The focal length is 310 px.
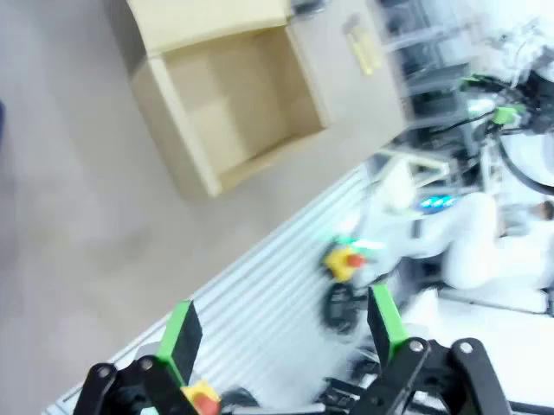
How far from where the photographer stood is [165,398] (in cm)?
7.8

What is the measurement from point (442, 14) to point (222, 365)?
390.7 centimetres

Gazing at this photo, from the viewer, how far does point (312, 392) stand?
849 millimetres

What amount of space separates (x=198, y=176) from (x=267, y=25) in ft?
0.800

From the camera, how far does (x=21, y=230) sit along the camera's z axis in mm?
276

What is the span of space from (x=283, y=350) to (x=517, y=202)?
215.4 centimetres

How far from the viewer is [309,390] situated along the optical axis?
836 millimetres

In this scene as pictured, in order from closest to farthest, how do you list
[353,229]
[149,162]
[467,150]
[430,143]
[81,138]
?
[81,138] < [149,162] < [353,229] < [467,150] < [430,143]

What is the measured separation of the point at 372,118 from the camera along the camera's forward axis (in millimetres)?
738

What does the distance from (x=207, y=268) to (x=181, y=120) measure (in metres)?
0.226

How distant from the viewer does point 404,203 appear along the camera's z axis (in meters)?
1.259

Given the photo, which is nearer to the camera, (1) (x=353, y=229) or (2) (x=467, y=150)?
(1) (x=353, y=229)

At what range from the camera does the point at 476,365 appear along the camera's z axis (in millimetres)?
76

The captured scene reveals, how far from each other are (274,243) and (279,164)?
0.241 m

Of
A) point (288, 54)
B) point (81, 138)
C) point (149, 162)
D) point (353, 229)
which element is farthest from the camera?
point (353, 229)

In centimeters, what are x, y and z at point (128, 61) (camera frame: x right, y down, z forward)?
(-20.3, -20.2, 35.2)

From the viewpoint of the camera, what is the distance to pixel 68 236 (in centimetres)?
31.8

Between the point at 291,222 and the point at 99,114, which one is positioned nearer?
the point at 99,114

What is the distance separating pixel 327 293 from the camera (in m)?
0.858

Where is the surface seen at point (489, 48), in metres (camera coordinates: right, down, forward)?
(1.505, -1.177, 1.672)

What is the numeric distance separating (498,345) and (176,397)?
2.864 m

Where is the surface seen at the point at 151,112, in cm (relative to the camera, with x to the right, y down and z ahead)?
(-15.9, -12.4, 35.4)
